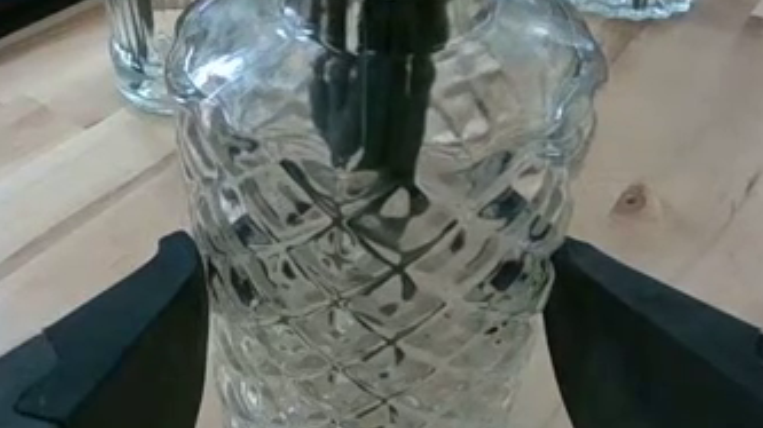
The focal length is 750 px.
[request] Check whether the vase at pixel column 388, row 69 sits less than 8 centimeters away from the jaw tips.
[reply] yes
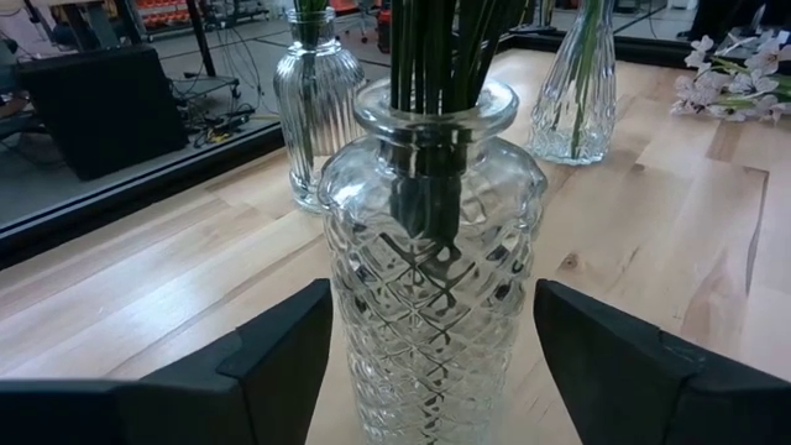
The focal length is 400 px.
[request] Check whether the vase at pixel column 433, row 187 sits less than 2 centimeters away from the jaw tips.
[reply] no
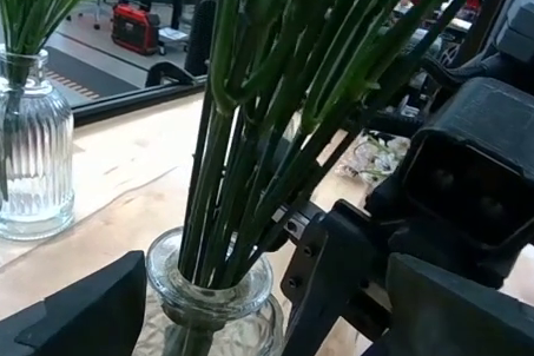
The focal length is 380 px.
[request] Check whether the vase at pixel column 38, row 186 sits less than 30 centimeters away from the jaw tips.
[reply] yes
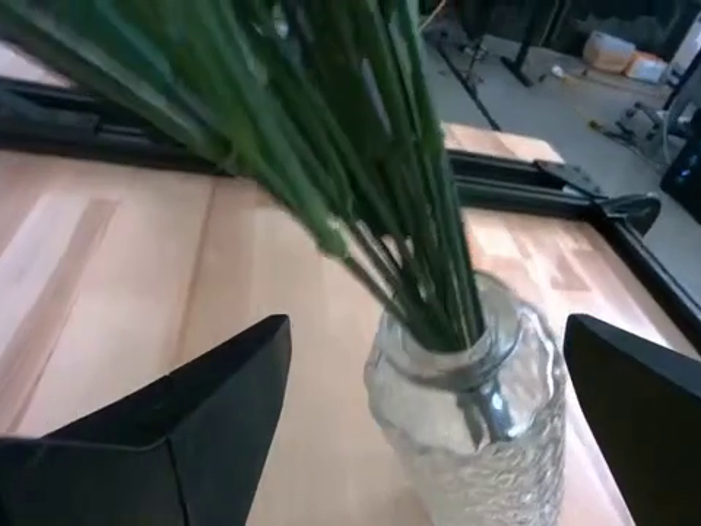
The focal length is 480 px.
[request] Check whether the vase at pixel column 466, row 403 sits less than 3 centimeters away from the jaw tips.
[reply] yes
